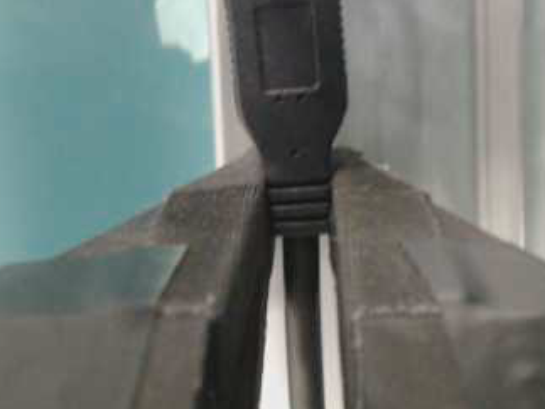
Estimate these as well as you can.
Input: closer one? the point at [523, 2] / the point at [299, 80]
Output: The point at [299, 80]
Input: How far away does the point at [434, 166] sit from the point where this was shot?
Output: 17.8 cm
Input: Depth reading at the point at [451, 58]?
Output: 17.5 cm
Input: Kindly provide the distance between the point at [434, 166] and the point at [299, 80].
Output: 4.5 cm
